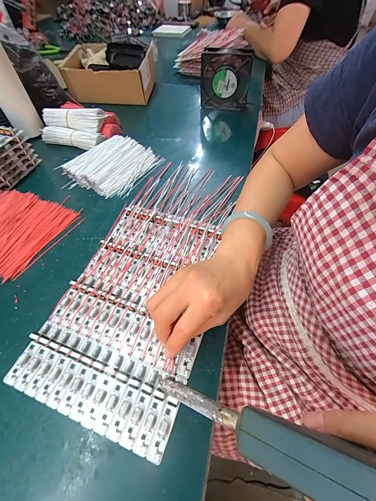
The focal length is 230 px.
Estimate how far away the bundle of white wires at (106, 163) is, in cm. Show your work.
Opposite edges: (60, 167), (164, 159)
Physical size ≈ 21.2 cm
Size in the image = √((164 - 60)² + (167 - 159)²) = 104 px
Depth = focal length · physical size / size in the image = 230 · 21.2 / 104 = 46.9 cm
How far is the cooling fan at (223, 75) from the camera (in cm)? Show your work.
Opposite edges: (227, 48), (227, 110)
Physical size ≈ 15.7 cm
Size in the image = 110 - 48 = 62 px
Depth = focal length · physical size / size in the image = 230 · 15.7 / 62 = 58.2 cm
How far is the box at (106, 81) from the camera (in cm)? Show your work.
Opposite edges: (58, 69), (155, 72)
Physical size ≈ 27.1 cm
Size in the image = √((155 - 58)² + (72 - 69)²) = 97 px
Depth = focal length · physical size / size in the image = 230 · 27.1 / 97 = 64.3 cm
